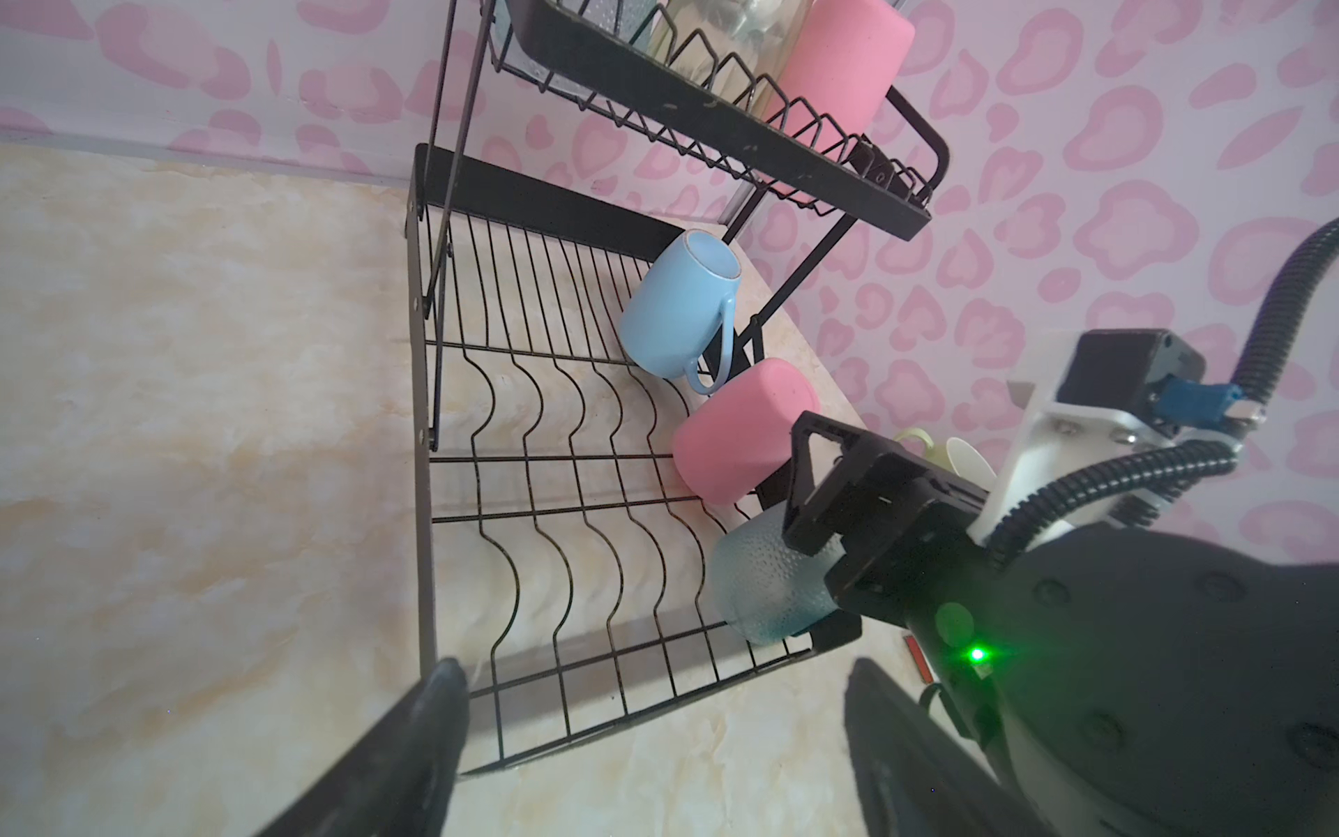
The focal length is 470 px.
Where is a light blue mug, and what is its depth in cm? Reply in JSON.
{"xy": [681, 303], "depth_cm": 38.5}
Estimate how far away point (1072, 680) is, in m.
0.102
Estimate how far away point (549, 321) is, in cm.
41.3
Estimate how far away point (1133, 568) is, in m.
0.107
